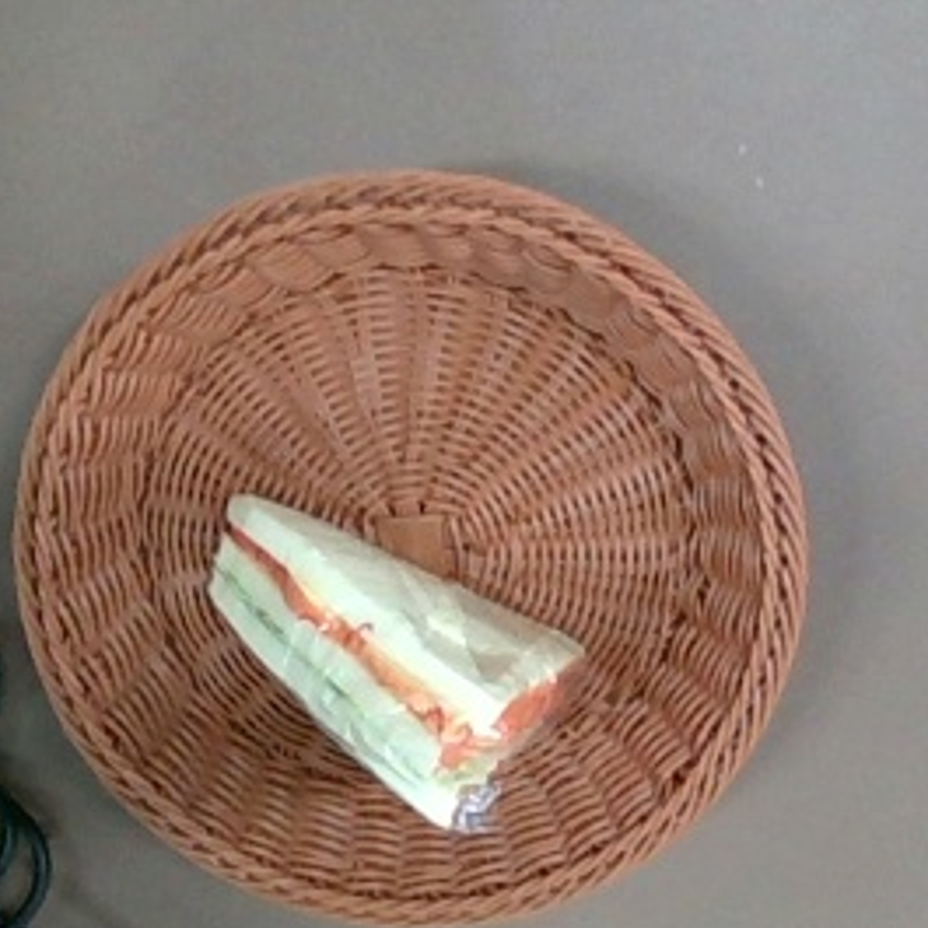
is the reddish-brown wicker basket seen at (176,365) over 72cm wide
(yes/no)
no
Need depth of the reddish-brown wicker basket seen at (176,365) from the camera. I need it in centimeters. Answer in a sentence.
The distance between the lens and the reddish-brown wicker basket seen at (176,365) is 51.1cm.
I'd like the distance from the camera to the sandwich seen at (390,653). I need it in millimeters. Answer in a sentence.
From where the picture was taken, the sandwich seen at (390,653) is about 461mm away.
